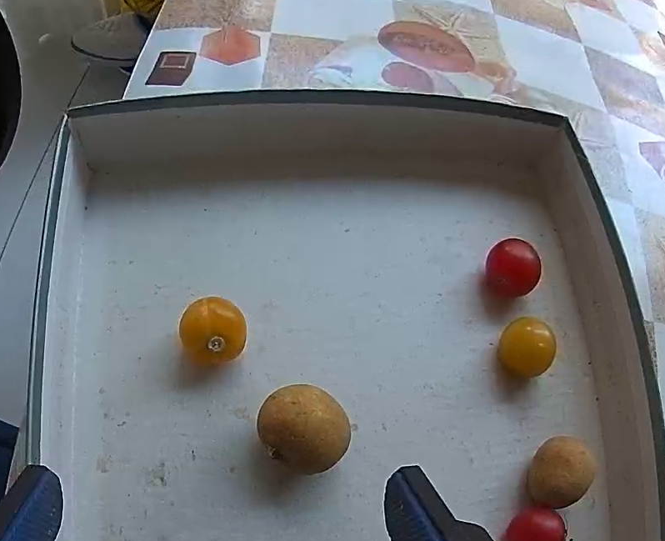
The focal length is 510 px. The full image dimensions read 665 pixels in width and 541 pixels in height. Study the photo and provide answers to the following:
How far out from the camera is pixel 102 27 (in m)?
0.870

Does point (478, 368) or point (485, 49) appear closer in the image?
point (478, 368)

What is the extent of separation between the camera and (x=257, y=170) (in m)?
0.204

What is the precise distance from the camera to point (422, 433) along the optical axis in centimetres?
17.0

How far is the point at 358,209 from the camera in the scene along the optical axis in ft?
0.672

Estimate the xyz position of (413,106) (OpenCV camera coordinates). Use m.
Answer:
(0.034, -0.065, 0.198)

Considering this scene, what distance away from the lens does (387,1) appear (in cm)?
27.7

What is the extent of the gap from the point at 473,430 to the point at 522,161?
0.123 metres

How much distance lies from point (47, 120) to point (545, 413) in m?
1.012

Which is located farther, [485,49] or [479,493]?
[485,49]

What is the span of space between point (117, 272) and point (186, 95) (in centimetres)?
7.2

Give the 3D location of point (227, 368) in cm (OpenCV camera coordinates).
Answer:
(-3.5, 3.3, 16.9)

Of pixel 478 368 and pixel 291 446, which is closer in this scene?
pixel 291 446

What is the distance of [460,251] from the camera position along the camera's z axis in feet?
0.672

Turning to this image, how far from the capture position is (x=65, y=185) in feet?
0.533

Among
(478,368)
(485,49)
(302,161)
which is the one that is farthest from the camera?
(485,49)

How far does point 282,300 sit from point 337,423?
0.053m

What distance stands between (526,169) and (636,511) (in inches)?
5.99

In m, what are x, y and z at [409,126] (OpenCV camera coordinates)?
(0.033, -0.059, 0.204)

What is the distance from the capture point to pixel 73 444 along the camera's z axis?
0.148 meters

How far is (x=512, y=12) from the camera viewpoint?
296 millimetres

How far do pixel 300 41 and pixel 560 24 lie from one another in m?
0.190

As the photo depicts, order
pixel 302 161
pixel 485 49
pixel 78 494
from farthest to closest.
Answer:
pixel 485 49 → pixel 302 161 → pixel 78 494
